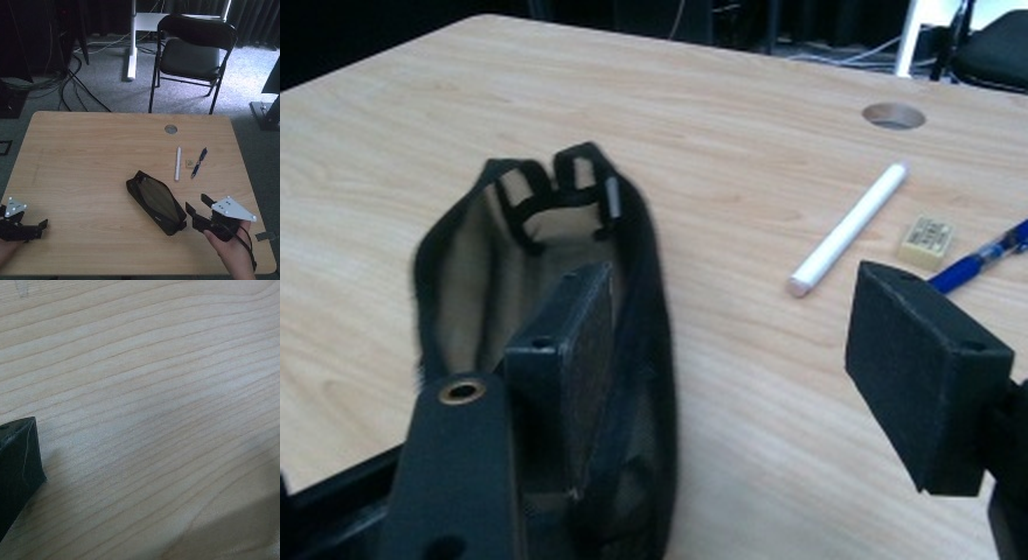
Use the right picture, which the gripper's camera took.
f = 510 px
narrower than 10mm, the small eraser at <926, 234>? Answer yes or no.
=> No.
